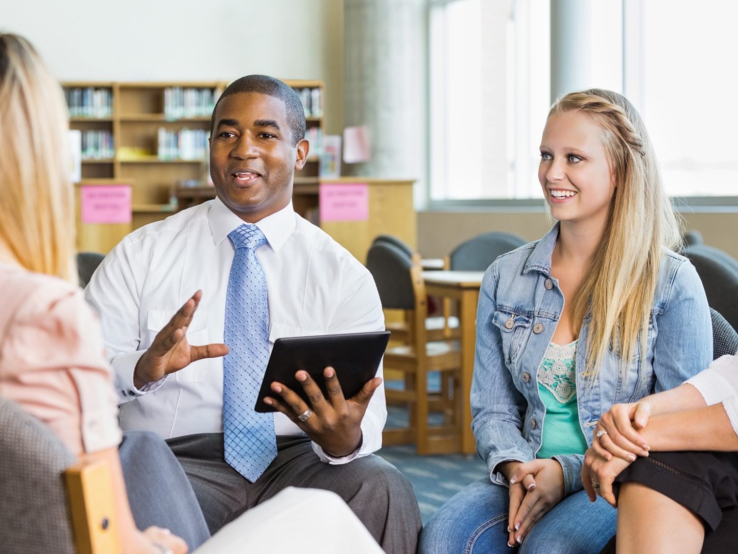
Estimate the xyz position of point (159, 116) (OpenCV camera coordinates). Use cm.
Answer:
(-179, -137, 1031)

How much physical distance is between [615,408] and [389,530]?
1.55ft

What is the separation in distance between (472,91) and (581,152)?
8.68 m

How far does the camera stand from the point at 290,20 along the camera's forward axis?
36.4 ft

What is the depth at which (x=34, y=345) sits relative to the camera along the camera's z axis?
1.16 metres

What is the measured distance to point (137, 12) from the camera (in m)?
10.6

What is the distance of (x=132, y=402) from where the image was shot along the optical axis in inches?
94.8

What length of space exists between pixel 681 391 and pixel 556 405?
0.28 m

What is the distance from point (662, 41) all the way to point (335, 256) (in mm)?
6965

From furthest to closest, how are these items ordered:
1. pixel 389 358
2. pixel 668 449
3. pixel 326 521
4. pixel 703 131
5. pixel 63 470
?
pixel 703 131 → pixel 389 358 → pixel 668 449 → pixel 326 521 → pixel 63 470

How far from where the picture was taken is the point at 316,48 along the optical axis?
11190 millimetres

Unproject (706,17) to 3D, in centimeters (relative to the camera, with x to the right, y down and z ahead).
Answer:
(240, -184, 861)

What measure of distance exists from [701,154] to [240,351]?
6796 millimetres

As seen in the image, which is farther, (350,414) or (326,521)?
(350,414)

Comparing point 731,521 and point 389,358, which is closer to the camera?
point 731,521

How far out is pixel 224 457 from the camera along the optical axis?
2.34 m

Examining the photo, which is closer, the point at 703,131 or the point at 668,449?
the point at 668,449

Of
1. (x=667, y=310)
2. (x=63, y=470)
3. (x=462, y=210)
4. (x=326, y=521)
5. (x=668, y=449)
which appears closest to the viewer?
(x=63, y=470)

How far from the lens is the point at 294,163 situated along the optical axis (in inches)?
106

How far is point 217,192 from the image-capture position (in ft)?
8.30

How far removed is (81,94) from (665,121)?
15.9 feet

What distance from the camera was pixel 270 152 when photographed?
2594mm

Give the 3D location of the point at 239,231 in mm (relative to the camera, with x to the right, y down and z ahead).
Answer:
(-272, -96, 2522)
